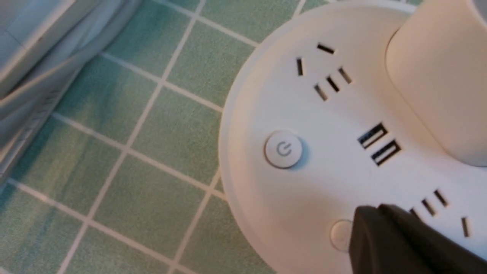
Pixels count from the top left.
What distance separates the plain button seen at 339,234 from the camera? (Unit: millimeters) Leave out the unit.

137

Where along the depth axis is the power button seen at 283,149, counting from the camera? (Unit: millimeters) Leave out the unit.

141

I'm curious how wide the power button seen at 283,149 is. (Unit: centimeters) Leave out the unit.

1.6

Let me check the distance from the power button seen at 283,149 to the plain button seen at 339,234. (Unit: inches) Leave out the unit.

1.6

